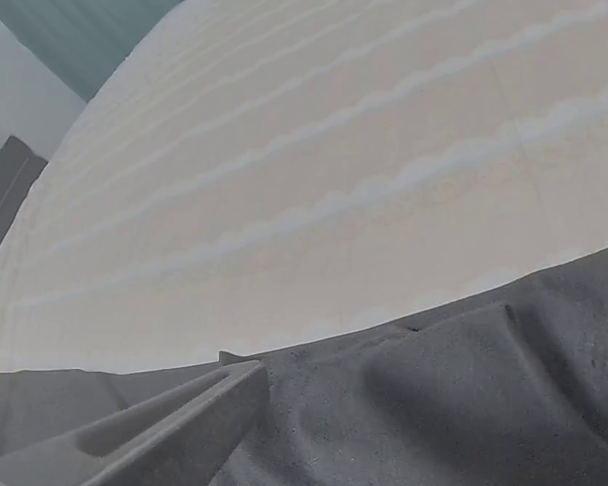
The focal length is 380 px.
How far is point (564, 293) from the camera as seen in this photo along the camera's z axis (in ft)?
0.346

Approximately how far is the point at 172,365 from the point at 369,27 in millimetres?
307

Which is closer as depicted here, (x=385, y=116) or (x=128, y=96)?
(x=385, y=116)

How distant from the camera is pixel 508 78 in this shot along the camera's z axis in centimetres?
17.8

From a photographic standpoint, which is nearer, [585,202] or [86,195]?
[585,202]

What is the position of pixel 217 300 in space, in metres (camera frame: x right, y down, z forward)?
(-0.054, 0.036, 0.244)

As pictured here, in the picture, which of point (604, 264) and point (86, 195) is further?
point (86, 195)

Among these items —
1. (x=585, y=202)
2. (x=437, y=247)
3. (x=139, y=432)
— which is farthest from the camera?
(x=437, y=247)

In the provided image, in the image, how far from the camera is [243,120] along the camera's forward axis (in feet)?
1.147

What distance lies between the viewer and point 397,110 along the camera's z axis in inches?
8.81

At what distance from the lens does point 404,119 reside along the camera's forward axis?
0.215 meters

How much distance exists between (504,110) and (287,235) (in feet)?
0.472

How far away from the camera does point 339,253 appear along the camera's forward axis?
19.9 centimetres

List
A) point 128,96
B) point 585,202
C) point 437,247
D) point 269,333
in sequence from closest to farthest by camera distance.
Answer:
1. point 585,202
2. point 437,247
3. point 269,333
4. point 128,96

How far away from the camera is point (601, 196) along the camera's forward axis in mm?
120

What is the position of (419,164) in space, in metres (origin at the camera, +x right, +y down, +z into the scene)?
(0.060, -0.041, 0.192)

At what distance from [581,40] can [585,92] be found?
4.7 cm

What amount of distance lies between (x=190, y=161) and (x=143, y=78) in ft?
1.924

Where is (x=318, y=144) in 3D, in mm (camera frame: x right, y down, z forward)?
(8, -66, 256)

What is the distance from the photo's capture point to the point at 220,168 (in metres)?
0.328

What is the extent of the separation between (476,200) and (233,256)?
0.158 meters

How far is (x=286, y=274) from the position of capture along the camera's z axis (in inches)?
8.53

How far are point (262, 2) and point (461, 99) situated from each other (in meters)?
0.542
